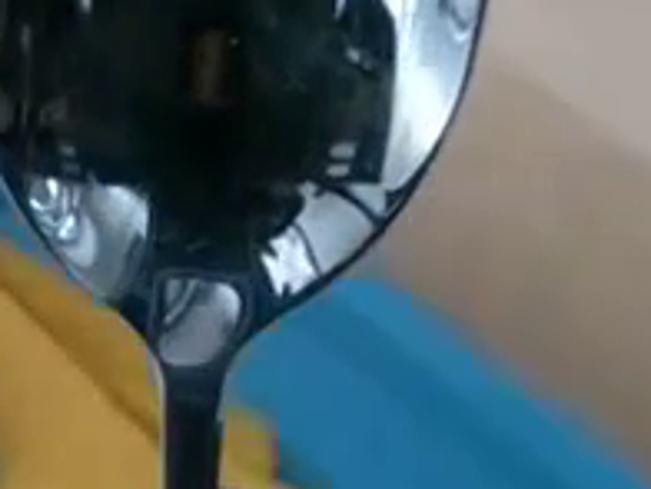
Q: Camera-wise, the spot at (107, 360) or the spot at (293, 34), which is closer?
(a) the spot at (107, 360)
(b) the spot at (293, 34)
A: (b) the spot at (293, 34)
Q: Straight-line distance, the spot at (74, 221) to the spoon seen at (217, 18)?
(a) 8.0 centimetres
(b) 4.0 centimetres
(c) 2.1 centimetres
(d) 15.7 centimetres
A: (c) 2.1 centimetres
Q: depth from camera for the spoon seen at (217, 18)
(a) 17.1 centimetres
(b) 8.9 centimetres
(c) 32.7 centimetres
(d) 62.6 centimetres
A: (b) 8.9 centimetres
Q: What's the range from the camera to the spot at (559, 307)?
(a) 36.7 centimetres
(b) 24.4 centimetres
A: (b) 24.4 centimetres
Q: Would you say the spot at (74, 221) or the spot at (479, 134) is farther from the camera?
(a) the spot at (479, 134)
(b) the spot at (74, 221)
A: (a) the spot at (479, 134)
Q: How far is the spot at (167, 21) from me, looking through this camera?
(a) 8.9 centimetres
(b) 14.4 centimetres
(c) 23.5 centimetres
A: (a) 8.9 centimetres
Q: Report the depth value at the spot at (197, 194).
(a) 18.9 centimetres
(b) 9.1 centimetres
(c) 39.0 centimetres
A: (b) 9.1 centimetres
